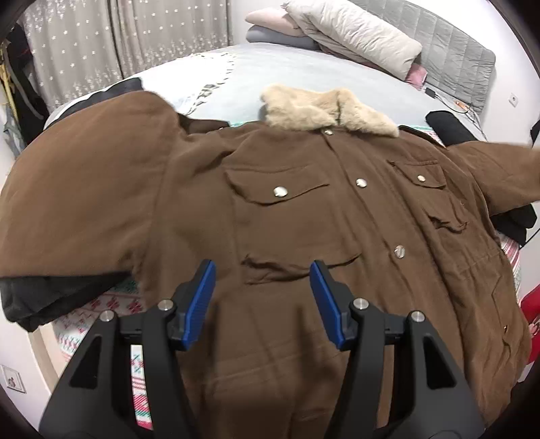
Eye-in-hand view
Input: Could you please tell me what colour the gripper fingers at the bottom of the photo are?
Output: The gripper fingers are black.
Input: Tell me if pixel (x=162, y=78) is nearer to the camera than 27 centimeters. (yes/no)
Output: no
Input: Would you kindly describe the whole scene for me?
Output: A large brown garment with snap fasteners is spread out across a bed with a floral-patterned cover. Pillows or folded bedding sit at the far end of the bed, and black gripper fingers reach in from the bottom of the view.
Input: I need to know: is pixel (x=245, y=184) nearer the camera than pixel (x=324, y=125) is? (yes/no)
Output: yes
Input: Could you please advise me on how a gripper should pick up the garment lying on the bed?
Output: Pinch a fold or edge of the fabric gently, keep clear of the metal snaps, and lift slowly so that it doesn't snag or drag the bedding along.
